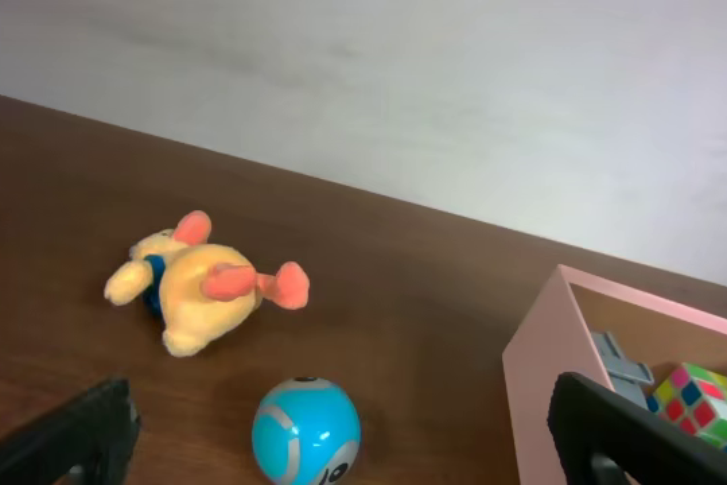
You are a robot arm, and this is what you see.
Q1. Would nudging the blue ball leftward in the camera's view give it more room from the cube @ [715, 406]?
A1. Yes

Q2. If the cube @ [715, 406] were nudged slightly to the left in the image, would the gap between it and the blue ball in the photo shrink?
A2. Yes

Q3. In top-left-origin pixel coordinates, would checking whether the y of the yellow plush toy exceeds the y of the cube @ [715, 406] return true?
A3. No

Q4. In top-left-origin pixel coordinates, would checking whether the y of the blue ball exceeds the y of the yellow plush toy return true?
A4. Yes

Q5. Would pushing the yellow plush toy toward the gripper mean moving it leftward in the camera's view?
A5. No

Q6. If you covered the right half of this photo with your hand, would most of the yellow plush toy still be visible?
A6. Yes

